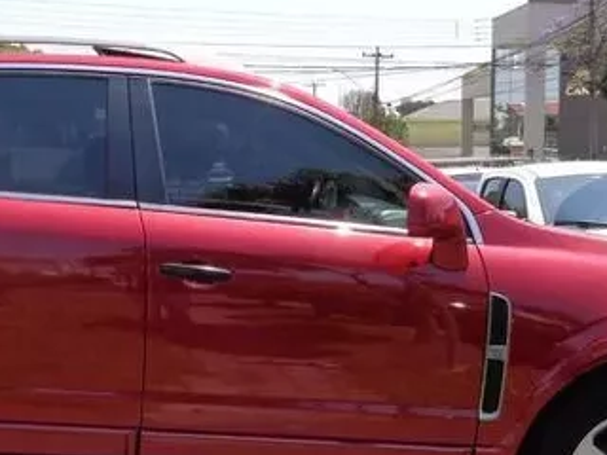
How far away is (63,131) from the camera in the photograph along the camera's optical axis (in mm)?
4274

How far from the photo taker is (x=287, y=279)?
411 cm

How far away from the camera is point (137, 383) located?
161 inches

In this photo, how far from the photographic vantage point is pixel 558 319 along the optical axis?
166 inches

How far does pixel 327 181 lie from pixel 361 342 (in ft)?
2.02

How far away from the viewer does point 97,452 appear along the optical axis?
4.14 meters

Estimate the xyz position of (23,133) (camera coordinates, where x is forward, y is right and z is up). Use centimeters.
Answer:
(426, -102, 34)

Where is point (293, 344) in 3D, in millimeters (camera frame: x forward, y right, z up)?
(4115, -38, -404)

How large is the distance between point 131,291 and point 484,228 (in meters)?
1.29

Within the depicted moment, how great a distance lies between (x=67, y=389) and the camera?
160 inches

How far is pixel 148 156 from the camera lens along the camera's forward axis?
4.26 meters

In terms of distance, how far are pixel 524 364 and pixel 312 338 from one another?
75 centimetres

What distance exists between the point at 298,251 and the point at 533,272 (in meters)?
0.83

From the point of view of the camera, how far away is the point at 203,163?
14.1 ft

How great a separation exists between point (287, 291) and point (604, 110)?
76595mm

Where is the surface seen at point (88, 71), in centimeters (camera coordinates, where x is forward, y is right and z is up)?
(435, -80, 58)

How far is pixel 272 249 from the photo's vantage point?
4131 millimetres

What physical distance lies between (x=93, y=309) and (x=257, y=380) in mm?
617
